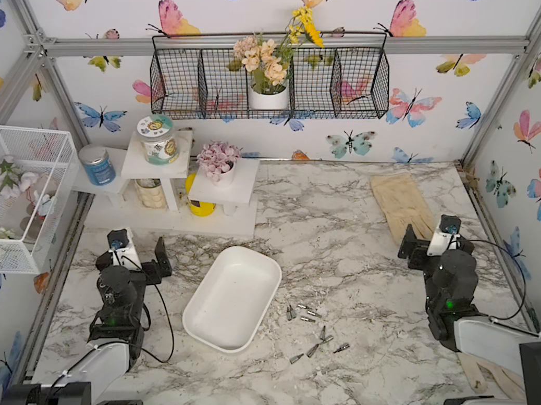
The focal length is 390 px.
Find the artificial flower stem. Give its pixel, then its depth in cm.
(11, 182), 75.9 cm
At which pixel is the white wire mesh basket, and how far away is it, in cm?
(5, 199), 75.7 cm
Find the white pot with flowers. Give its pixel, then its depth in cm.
(267, 60), 82.7 cm
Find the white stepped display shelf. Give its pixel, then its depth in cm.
(175, 196), 104.6 cm
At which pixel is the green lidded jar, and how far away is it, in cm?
(159, 146), 86.5 cm
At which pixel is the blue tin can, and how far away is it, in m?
(100, 168), 0.924 m
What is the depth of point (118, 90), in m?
1.065
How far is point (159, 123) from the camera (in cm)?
87.5
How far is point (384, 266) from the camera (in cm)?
100.9
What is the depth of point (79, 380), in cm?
48.2
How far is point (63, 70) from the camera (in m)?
1.021
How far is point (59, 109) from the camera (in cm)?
106.5
